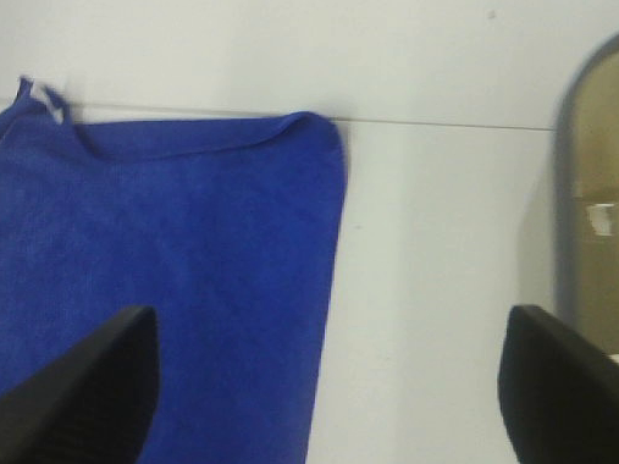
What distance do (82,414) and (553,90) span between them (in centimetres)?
44.5

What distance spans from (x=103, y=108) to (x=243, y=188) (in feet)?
0.462

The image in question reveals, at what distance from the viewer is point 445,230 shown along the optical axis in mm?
446

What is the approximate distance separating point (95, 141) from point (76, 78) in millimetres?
60

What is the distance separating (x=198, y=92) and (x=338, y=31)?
0.410ft

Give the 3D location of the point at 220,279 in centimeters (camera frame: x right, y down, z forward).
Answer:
(-6.6, 3.5, 46.2)

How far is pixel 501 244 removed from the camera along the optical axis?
1.436 ft

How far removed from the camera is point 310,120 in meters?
0.476

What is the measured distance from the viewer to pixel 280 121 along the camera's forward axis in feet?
1.574

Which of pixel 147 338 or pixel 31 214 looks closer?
pixel 147 338

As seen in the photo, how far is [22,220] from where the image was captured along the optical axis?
1.632 feet

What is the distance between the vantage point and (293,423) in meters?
0.432

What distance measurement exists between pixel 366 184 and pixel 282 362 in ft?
0.470

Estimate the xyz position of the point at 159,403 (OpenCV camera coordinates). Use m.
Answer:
(-0.106, 0.121, 0.449)

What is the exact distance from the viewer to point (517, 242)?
1.430ft

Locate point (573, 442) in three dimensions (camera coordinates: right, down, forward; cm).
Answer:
(4.0, 3.1, 9.3)

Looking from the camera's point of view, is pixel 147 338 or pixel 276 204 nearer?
pixel 147 338

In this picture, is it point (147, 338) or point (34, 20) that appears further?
point (34, 20)

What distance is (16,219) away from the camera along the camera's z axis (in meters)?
0.499

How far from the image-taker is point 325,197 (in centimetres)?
46.3

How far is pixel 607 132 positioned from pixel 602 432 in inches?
10.77
